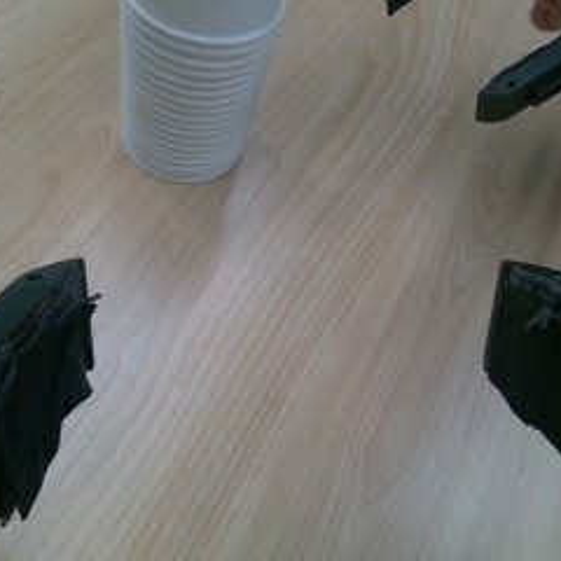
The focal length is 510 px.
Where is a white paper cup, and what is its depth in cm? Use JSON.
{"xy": [195, 40], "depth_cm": 20.7}
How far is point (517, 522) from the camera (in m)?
0.23
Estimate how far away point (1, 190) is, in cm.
26.5
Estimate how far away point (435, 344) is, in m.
0.27
